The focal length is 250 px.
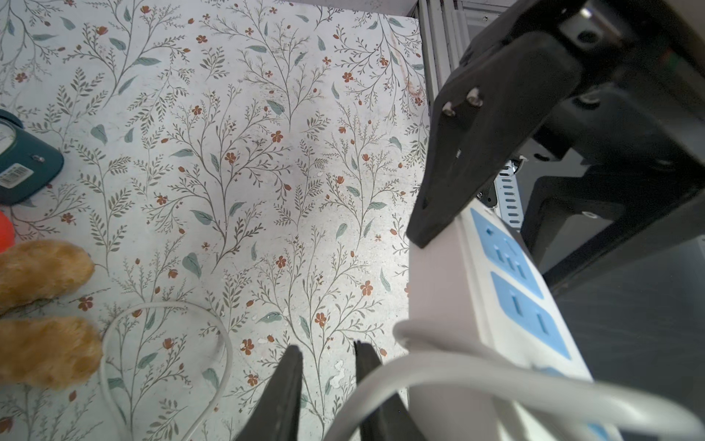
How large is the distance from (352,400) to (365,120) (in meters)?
0.394

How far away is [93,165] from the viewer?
1.111ft

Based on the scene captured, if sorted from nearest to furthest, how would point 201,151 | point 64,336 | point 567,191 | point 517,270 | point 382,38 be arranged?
1. point 517,270
2. point 567,191
3. point 64,336
4. point 201,151
5. point 382,38

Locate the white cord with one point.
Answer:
(457, 367)

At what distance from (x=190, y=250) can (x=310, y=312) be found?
0.176 metres

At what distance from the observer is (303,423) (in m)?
0.294

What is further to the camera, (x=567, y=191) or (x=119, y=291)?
(x=119, y=291)

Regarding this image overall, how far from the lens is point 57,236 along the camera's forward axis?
12.34 inches

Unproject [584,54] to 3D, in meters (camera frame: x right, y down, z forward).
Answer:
(0.081, -0.050, 0.081)

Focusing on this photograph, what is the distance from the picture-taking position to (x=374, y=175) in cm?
38.4

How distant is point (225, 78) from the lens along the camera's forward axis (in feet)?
1.285

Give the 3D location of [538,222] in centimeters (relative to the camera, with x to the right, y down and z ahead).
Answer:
(11.1, 0.3, 13.5)

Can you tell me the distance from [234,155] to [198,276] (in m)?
0.166

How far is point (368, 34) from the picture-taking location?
45.0cm

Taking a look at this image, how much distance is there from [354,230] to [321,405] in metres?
0.296

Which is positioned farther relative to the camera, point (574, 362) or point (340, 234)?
point (340, 234)

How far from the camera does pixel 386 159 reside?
39.3cm

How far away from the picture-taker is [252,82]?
0.396 metres
